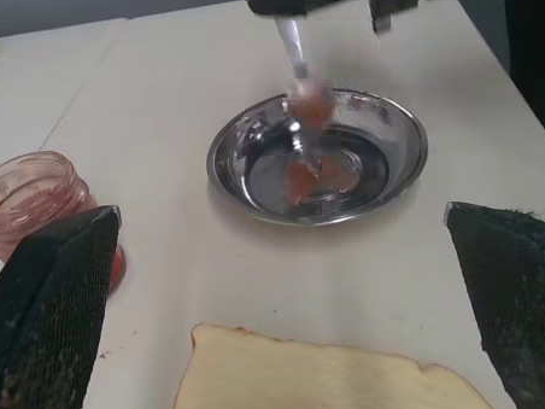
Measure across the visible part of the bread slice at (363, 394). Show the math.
Real size ≈ 12.8 cm
Edge pixels: (177, 394), (479, 394)
Apparent size = 479 - 177 = 302 px
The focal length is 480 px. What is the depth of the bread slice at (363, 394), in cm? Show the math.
Distance = focal length · real size / apparent size = 480 · 12.8 / 302 = 20.3 cm
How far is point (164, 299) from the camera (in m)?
0.269
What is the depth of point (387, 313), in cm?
23.6
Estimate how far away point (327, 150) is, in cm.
33.2
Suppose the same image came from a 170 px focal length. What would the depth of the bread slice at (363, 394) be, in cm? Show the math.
Distance = focal length · real size / apparent size = 170 · 12.8 / 302 = 7.2 cm
